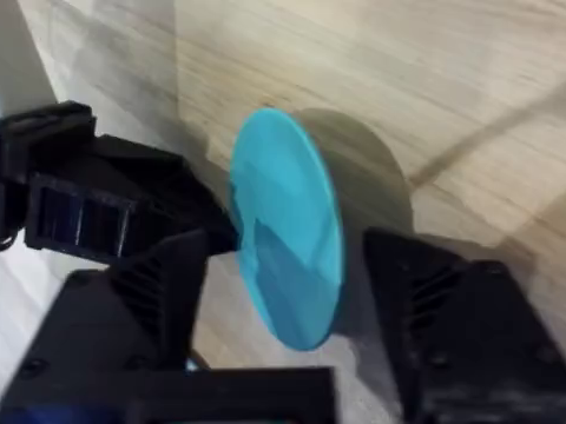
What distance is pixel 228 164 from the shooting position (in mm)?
259

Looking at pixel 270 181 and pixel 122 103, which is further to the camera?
pixel 122 103

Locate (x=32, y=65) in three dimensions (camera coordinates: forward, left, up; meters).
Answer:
(0.226, 0.132, 0.078)

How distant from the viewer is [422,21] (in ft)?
0.608

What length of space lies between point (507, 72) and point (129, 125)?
246 mm

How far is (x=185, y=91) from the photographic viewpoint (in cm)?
27.4

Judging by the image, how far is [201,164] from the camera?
0.893ft

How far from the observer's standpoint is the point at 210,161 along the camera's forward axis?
0.267 meters

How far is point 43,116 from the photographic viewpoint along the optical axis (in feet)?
0.734

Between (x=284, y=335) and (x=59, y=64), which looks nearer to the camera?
(x=284, y=335)

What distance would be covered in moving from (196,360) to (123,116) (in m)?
0.182

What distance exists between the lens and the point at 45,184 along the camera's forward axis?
0.197 metres

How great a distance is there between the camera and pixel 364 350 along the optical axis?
0.712ft

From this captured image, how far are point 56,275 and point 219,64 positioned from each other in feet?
0.870

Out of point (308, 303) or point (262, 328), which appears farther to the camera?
point (262, 328)

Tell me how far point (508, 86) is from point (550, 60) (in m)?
0.016

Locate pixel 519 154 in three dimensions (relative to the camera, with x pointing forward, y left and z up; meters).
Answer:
(0.169, -0.093, 0.022)

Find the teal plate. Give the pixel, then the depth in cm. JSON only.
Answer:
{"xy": [289, 236], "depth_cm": 19.5}
